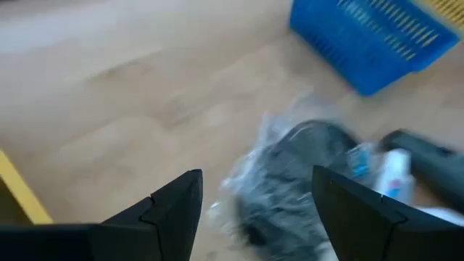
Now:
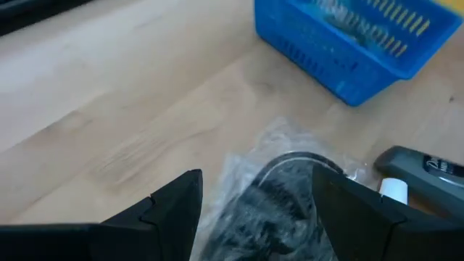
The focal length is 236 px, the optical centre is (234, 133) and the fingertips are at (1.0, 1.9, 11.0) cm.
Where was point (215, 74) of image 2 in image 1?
[252, 52]
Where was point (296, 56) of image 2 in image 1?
[323, 47]
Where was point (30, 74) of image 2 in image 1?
[95, 23]
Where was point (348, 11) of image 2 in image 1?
[369, 19]
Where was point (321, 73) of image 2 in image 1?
[343, 63]
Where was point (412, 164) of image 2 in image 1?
[414, 143]
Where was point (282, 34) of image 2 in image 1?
[314, 26]
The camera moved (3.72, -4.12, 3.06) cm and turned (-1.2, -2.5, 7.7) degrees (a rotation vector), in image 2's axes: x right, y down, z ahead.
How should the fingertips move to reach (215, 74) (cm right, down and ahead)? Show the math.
In image 1: (252, 52)
Lens distortion: small
Without the rotation = (252, 52) rotated by (1.2, 2.5, -7.7) degrees = (251, 44)
Parallax in x = 251 − 215 = 36 px
Pixels from centre = 251 − 234 = 17 px
Depth = (focal length × move right − pixels from centre × move ahead) / parallax = (236 × 3.72 − 17 × 3.06) / 36 = (877.92 − 52.02) / 36 = 825.9 / 36 = 22.9 cm
Right of the camera = (x − centre x) × depth / focal length = (215 − 234) × 22.9 / 236 = -1.8 cm
Down from the camera = (y − centre y) × depth / focal length = (74 − 133) × 22.9 / 236 = -5.7 cm
From the fingertips = (right, down, depth) − fingertips = (-1.8, -5.7, 22.9) − (1.0, 1.9, 11.0) = (-2.8, -7.6, 11.9) cm
Would the fingertips close on that exact spot? no
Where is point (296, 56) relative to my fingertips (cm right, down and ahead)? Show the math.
In image 1: (323, 47)
Lens distortion: small
Without the rotation = (323, 47) rotated by (1.2, 2.5, -7.7) degrees = (323, 28)
Parallax in y = 28 − 56 = -28 px
Pixels from centre = 28 − 133 = -105 px
Depth = (focal length × move down − pixels from centre × move ahead) / parallax = (236 × (-4.12) − (-105) × 3.06) / (-28) = (-972.32 − (-321.3)) / (-28) = -651.02 / (-28) = 23.3 cm
Right of the camera = (x − centre x) × depth / focal length = (296 − 234) × 23.3 / 236 = 6.1 cm
Down from the camera = (y − centre y) × depth / focal length = (56 − 133) × 23.3 / 236 = -7.6 cm
From the fingertips = (right, down, depth) − fingertips = (6.1, -7.6, 23.3) − (1.0, 1.9, 11.0) = (5.1, -9.5, 12.3) cm
Would the fingertips close on that exact spot? no
